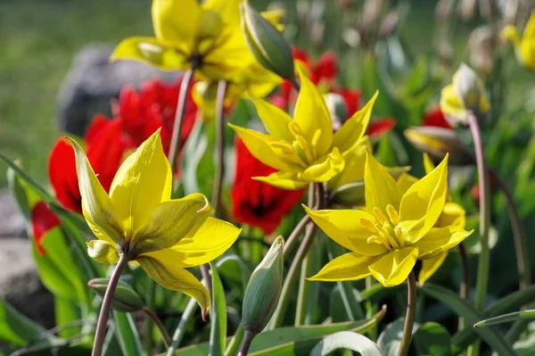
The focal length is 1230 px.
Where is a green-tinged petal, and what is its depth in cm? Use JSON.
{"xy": [141, 185], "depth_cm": 42.5}
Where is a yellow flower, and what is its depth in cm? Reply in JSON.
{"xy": [151, 221], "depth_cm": 41.6}
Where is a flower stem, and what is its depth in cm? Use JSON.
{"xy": [180, 118], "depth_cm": 57.0}
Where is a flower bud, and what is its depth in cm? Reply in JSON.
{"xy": [264, 289], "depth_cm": 42.9}
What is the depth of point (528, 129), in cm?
88.6
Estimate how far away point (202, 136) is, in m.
0.749
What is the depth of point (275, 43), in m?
0.525
